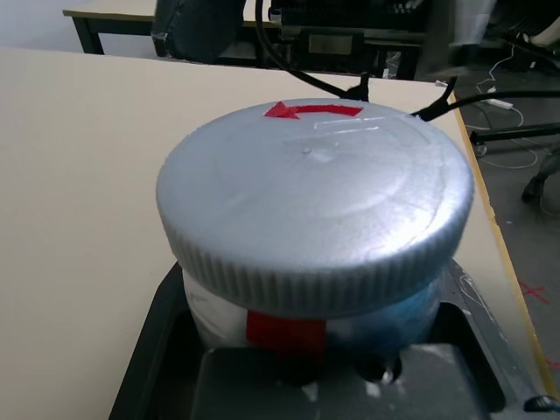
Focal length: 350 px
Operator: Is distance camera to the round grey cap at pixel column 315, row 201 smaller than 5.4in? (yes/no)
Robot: Yes
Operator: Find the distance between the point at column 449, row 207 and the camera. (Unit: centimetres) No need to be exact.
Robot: Its depth is about 6cm.
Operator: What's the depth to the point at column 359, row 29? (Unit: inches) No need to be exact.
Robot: The camera is 6in from the point at column 359, row 29.
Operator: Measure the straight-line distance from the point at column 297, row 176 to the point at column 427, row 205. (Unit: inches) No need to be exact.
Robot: That's roughly 1in.
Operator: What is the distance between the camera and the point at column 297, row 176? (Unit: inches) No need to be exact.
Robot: 3in.
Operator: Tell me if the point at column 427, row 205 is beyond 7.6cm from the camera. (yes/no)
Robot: No
